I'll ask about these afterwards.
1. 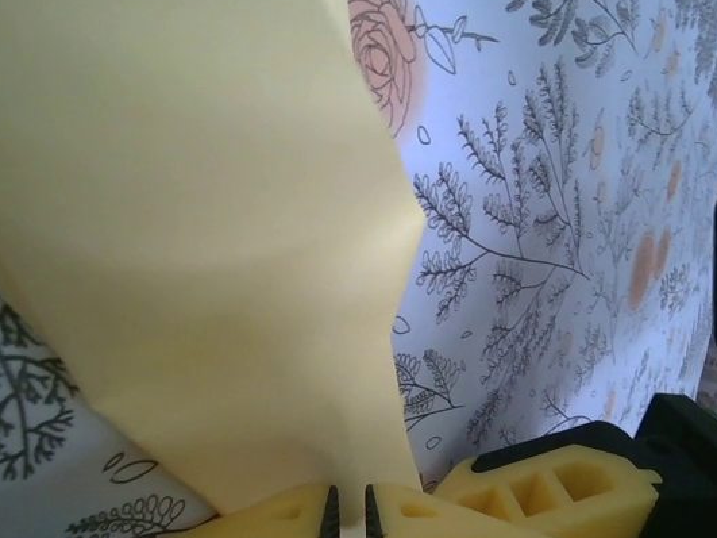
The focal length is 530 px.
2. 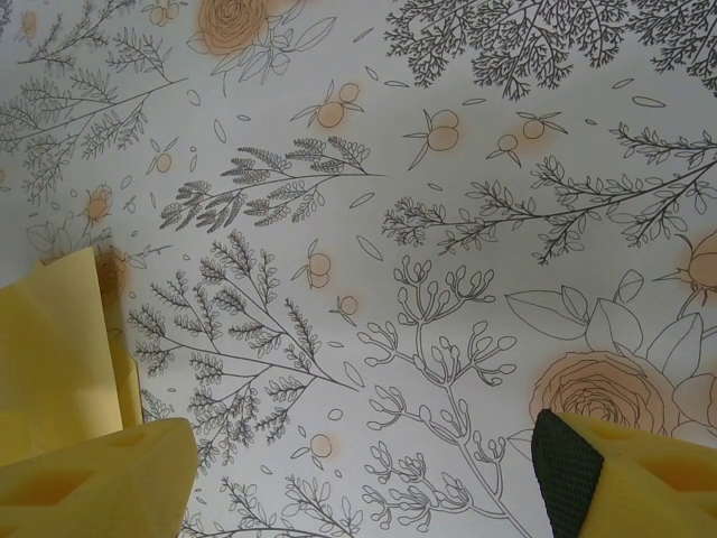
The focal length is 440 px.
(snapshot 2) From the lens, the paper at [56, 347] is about 0.214 m away.
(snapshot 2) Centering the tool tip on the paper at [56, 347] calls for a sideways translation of 0.151 m left.
